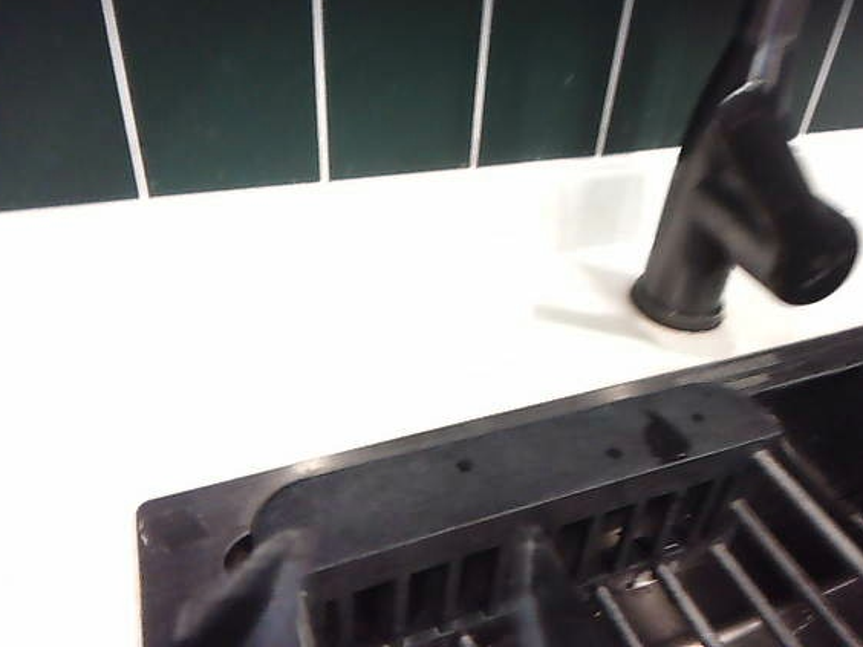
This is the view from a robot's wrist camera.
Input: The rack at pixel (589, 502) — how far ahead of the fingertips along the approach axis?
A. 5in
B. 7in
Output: A. 5in
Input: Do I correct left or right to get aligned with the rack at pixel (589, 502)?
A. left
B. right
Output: B. right
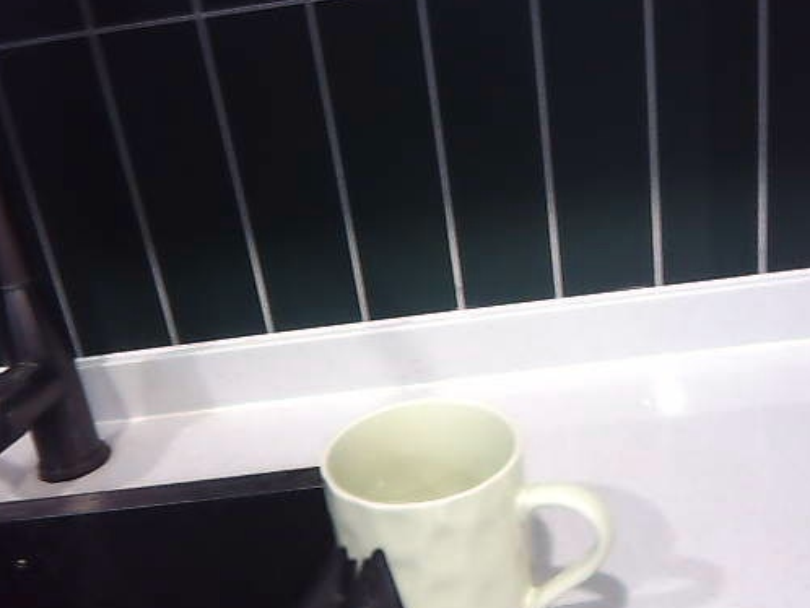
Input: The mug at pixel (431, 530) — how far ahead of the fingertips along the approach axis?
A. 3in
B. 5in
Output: B. 5in
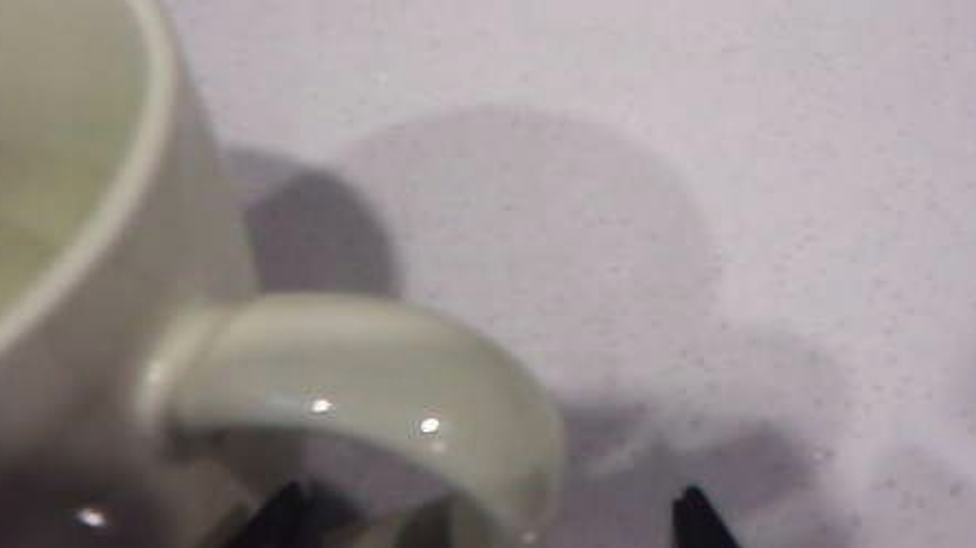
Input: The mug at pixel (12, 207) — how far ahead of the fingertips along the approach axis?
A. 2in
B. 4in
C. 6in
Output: A. 2in
